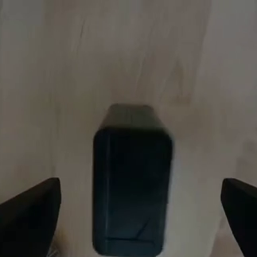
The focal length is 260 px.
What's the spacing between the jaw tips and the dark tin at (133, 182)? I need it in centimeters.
1.1 cm.

